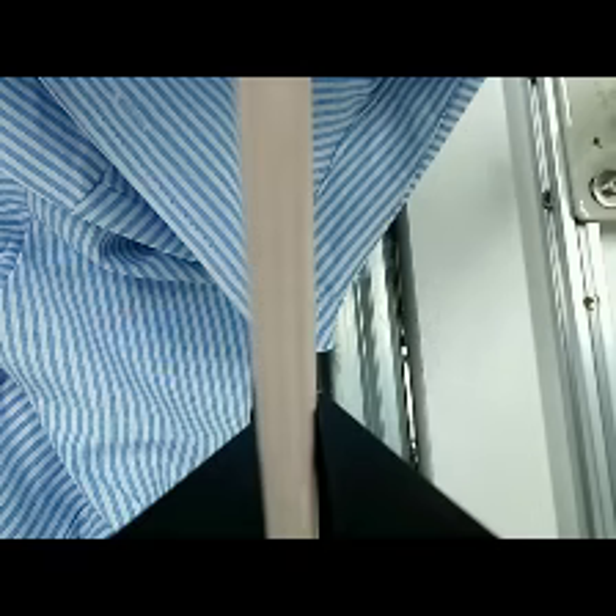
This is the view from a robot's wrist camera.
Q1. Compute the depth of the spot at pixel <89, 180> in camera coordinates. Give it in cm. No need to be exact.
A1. 22 centimetres

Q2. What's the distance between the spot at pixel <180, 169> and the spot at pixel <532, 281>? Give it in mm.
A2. 199 millimetres

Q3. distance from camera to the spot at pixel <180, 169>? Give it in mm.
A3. 201 millimetres

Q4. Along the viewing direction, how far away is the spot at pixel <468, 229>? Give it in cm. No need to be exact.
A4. 32 centimetres

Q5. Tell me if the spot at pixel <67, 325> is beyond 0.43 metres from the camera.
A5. no

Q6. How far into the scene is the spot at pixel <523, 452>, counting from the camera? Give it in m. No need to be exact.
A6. 0.31 metres

